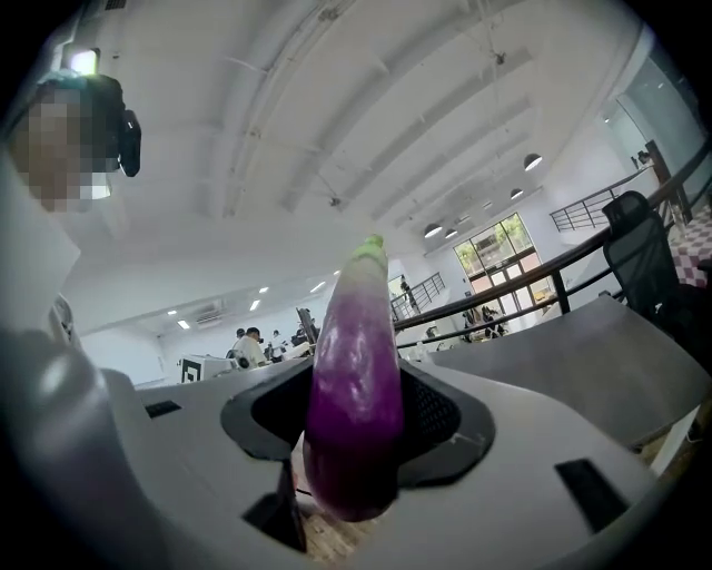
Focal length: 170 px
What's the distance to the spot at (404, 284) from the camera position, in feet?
Approximately 20.9 ft.
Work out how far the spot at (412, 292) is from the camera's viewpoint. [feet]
Approximately 20.7 ft.
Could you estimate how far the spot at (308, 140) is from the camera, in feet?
Approximately 7.0 ft.
